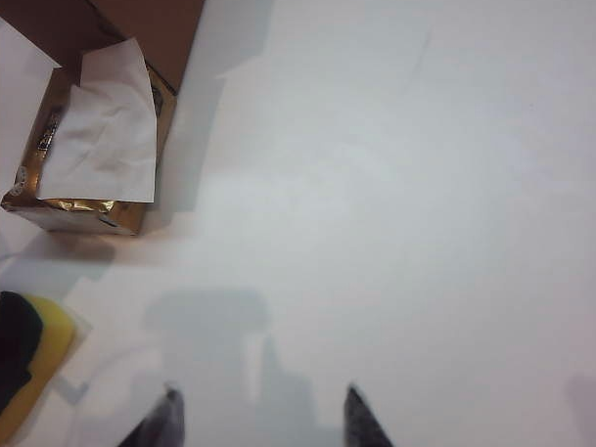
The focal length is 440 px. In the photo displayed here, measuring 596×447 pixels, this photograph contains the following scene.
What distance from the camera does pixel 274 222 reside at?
0.348 meters

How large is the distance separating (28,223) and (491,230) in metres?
0.400

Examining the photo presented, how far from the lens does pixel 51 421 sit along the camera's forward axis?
34.4 cm

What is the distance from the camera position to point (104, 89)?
362mm

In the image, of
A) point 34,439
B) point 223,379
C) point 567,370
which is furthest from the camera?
point 34,439

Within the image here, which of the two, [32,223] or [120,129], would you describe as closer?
[120,129]

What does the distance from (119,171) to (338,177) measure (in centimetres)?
16.8

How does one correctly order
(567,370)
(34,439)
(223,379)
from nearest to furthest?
(567,370) < (223,379) < (34,439)

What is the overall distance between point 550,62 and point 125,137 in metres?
0.328

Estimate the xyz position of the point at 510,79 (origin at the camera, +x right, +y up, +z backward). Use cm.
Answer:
(16.0, 10.9, -33.3)

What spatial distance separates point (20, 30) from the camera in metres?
0.364

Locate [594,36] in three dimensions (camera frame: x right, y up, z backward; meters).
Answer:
(0.221, 0.139, -0.325)

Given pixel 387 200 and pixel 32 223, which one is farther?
pixel 32 223

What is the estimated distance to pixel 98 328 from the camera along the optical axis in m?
0.360

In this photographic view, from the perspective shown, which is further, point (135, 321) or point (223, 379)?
point (135, 321)

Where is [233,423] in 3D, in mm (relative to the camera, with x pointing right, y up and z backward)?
(-43, -135, -304)

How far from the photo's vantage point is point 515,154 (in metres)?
0.312

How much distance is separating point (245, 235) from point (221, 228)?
2.2cm

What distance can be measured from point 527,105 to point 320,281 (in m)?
0.198

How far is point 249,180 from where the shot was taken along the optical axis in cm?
36.9

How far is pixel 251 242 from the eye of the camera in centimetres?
34.8

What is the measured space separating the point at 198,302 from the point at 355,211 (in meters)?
0.139

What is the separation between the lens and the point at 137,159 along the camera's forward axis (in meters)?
0.350
